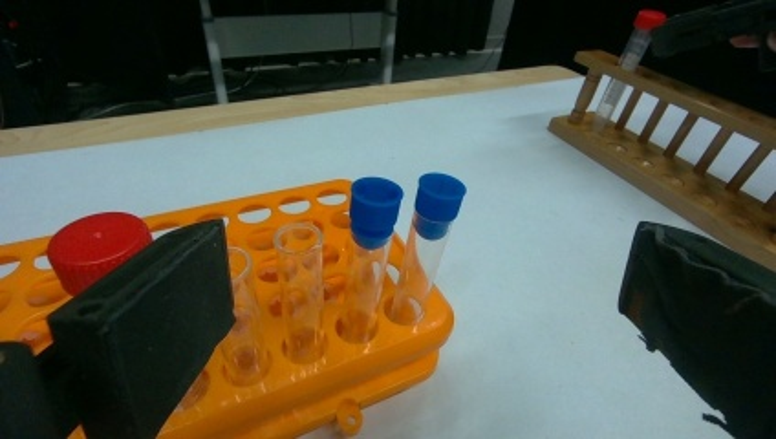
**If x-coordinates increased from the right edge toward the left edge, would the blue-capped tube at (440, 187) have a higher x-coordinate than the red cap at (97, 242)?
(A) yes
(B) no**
B

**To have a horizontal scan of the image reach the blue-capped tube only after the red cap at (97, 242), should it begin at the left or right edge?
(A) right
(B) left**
B

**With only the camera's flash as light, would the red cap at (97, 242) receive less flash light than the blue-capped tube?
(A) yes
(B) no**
B

